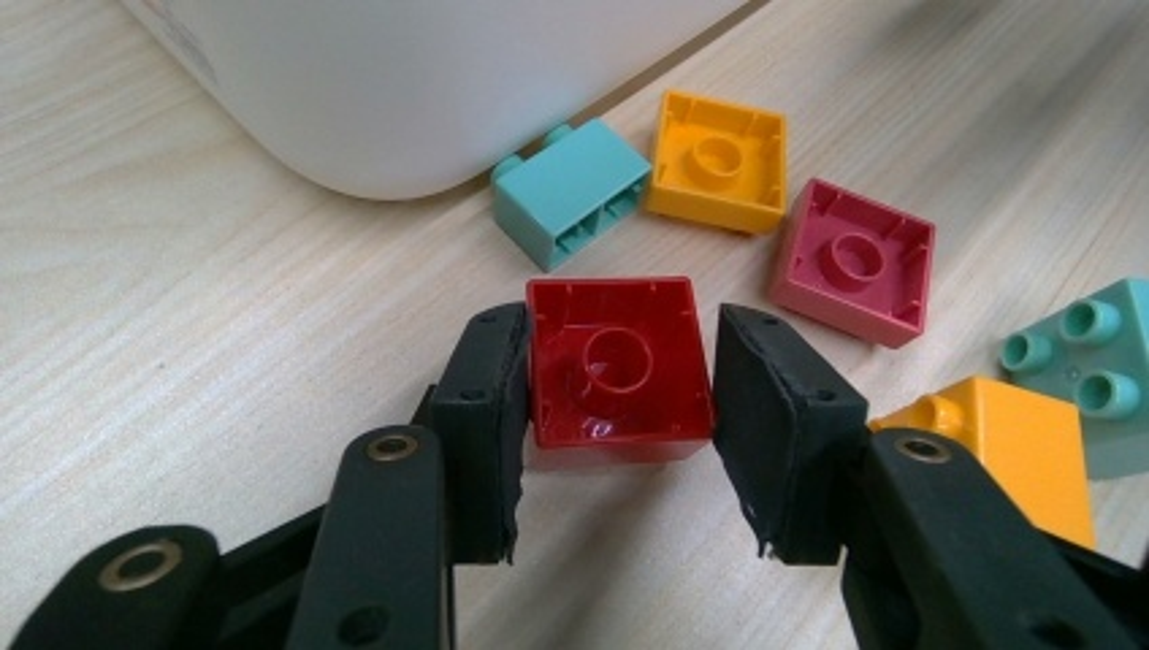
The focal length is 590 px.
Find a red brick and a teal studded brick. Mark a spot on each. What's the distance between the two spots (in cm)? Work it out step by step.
Red brick: pixel (619, 361), depth ~ 9.8 cm
Teal studded brick: pixel (1098, 369), depth ~ 11.7 cm
Offset across the image ~ 9.8 cm
Depth offset = 11.7 - 9.8 = 1.9 cm
Total distance = sqrt(offset across the image**2 + depth offset**2) = sqrt(9.8**2 + 1.9**2) = 10.0 cm
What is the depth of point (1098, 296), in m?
0.120
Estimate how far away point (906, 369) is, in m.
0.137
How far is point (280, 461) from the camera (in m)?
0.112
